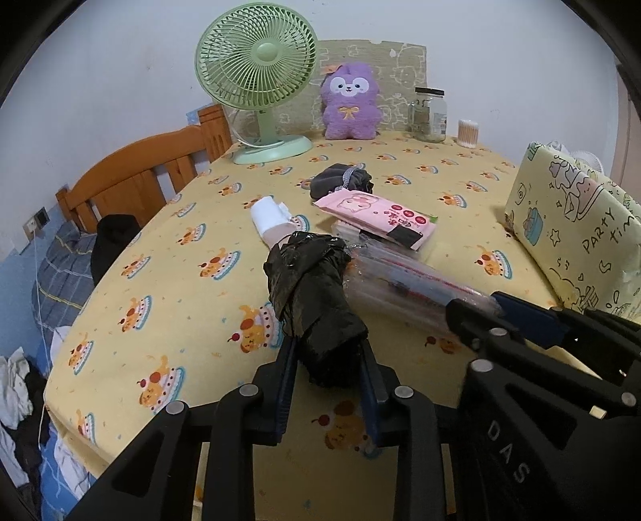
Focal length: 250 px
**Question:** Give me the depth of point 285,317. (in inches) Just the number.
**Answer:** 4.9

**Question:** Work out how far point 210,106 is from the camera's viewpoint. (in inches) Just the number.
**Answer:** 19.2

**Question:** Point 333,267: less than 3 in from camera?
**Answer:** No.

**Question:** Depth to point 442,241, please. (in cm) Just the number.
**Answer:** 19.5

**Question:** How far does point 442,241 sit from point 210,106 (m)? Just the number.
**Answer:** 0.660

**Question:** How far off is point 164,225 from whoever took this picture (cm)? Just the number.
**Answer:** 27.4

